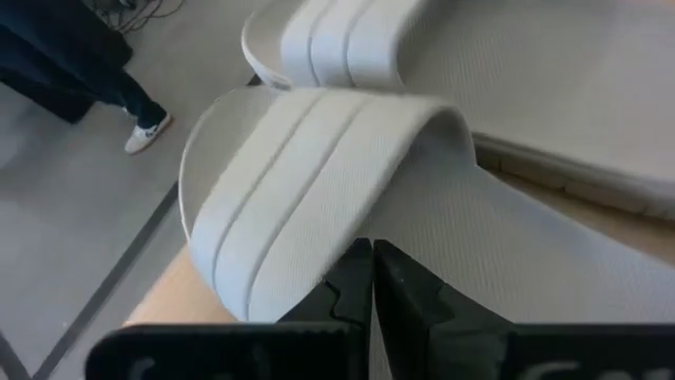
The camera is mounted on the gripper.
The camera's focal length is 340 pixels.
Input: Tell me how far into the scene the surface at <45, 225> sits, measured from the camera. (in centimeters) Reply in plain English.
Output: The estimated depth of the surface at <45, 225> from the camera is 175.7 cm.
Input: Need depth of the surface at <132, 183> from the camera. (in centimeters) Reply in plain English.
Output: The surface at <132, 183> sits 169.7 cm from the camera.
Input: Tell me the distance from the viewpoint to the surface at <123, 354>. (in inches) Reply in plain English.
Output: From the lens, the surface at <123, 354> is about 1.4 in away.
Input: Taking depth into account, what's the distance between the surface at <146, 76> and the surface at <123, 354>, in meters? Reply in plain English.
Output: Between the surface at <146, 76> and the surface at <123, 354>, the distance is 2.433 m.
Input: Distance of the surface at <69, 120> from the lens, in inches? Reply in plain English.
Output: The z-distance from the camera to the surface at <69, 120> is 77.6 in.
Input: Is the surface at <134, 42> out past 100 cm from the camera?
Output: yes
